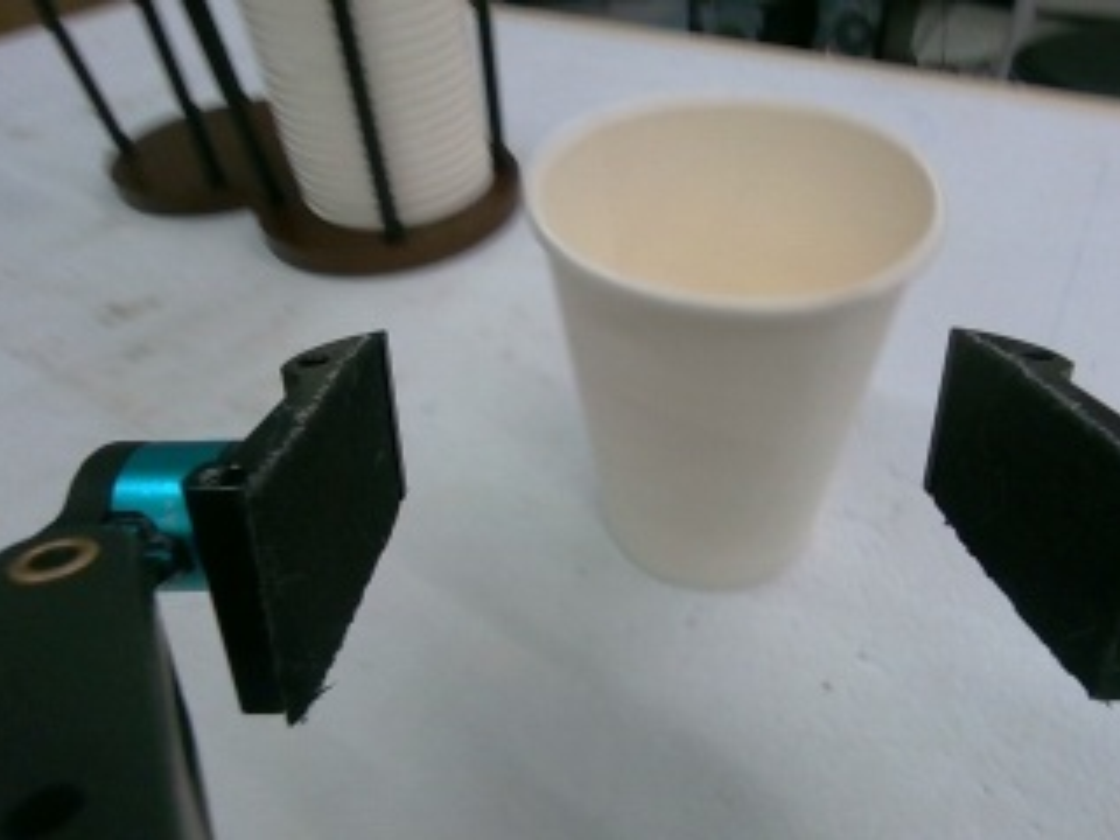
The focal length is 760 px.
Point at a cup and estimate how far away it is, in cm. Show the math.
Location: (736, 215)
Endpoints: (708, 101), (813, 522)
Size in the image = √((813 - 708)² + (522 - 101)²) = 434 px
Actual size ≈ 9.5 cm
Depth = focal length · actual size / size in the image = 760 · 9.5 / 434 = 16.6 cm
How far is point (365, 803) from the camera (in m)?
0.147
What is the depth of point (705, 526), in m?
0.160
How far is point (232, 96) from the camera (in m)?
0.274
